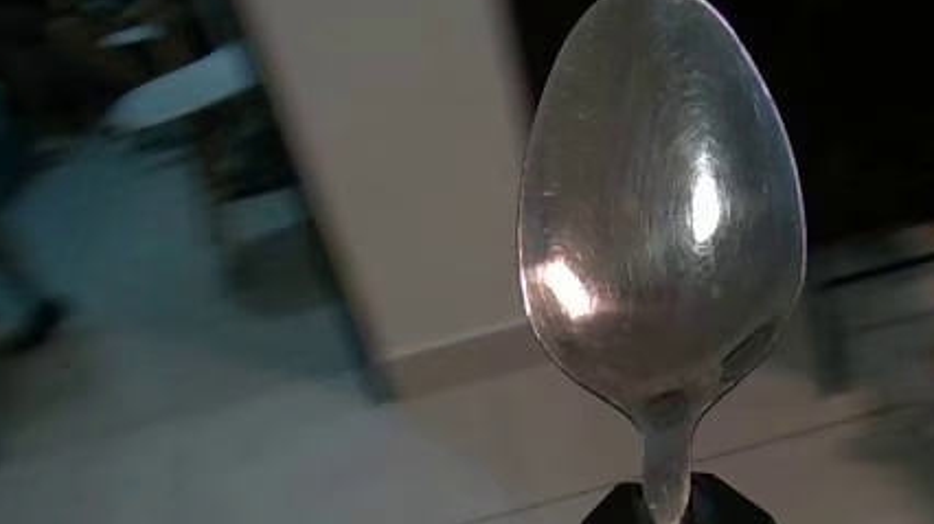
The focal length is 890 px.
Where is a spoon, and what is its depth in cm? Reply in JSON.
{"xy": [661, 218], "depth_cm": 11.5}
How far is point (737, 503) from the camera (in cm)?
9.4
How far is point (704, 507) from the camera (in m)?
0.092
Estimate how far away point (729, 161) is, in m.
0.116
